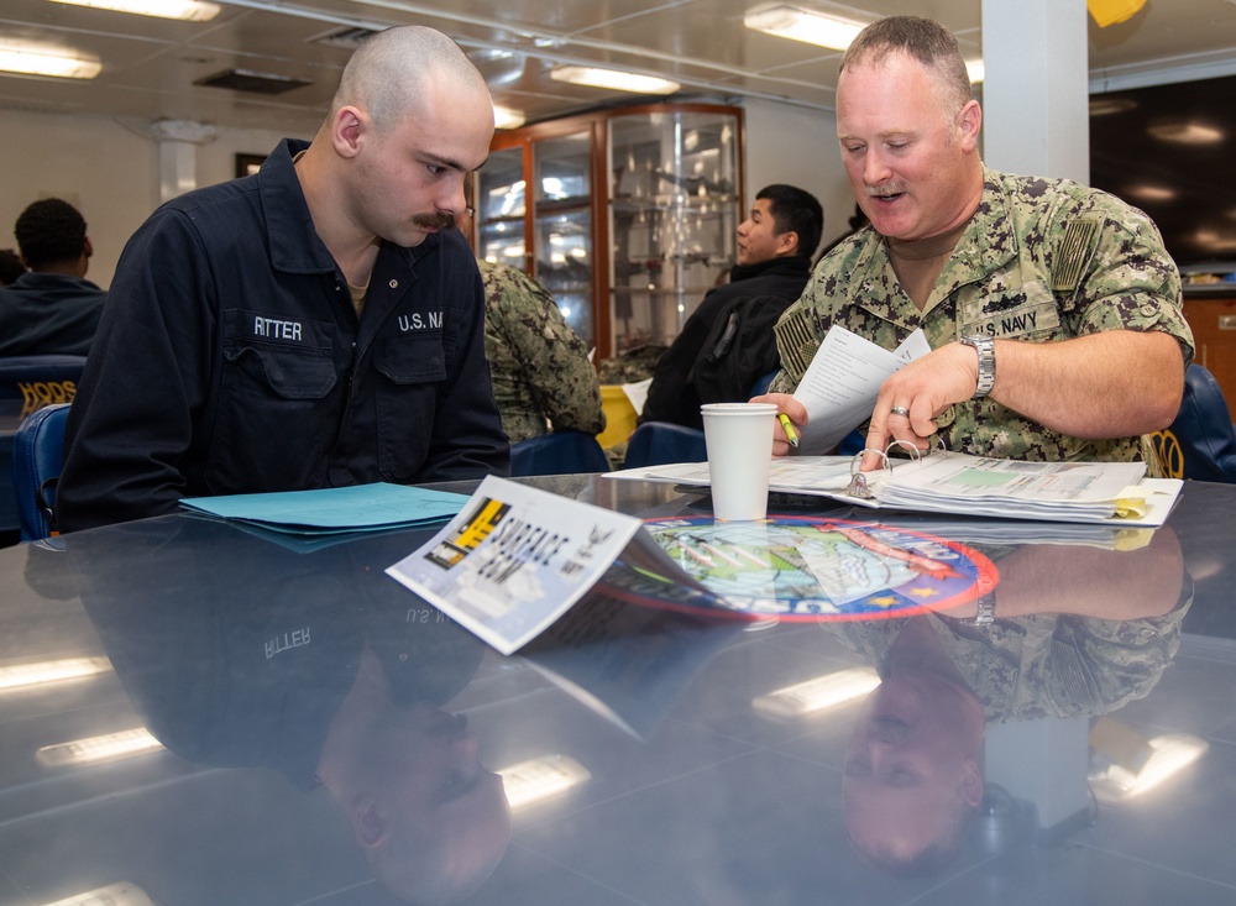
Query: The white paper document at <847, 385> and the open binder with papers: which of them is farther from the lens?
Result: The white paper document.
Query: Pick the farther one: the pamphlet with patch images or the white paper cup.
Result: The white paper cup.
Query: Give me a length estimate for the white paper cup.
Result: Approximately 0.10 metres.
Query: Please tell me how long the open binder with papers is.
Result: Approximately 0.50 metres.
